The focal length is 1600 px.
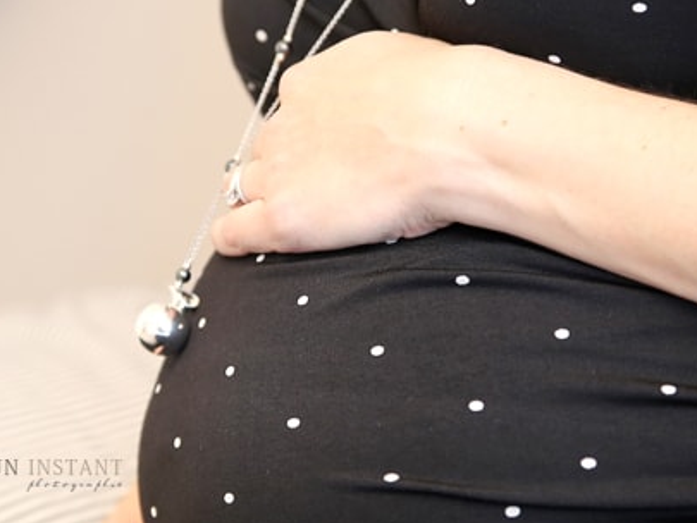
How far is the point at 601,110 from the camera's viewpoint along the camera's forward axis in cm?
60

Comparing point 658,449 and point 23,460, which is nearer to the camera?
point 658,449

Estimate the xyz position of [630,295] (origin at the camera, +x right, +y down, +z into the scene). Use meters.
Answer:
(0.11, 0.01, 0.61)

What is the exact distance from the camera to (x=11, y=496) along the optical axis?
40.5 inches

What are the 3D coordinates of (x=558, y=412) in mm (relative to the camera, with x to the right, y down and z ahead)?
(77, 55, 596)

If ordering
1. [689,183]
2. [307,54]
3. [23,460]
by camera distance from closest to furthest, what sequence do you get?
[689,183] → [307,54] → [23,460]

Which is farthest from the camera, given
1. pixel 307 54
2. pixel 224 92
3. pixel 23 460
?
pixel 224 92

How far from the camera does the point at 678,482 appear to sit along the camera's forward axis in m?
0.59

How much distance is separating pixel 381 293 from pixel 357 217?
0.11ft

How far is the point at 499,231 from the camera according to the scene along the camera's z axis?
635 millimetres

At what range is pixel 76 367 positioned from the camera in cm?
127

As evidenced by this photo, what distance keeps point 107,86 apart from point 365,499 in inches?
48.9

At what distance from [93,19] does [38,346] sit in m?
0.58

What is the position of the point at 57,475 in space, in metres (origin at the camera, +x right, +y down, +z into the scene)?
(-0.20, 0.14, 1.06)

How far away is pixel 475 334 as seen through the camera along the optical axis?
2.02 feet

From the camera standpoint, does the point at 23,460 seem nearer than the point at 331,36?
No

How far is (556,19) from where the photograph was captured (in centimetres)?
65

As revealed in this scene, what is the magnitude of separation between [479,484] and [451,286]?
0.08m

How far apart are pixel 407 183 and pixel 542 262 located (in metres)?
0.06

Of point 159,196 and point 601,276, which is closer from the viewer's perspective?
point 601,276

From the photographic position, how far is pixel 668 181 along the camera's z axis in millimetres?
579

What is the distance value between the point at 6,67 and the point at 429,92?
140 cm

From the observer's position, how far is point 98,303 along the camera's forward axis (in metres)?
1.48
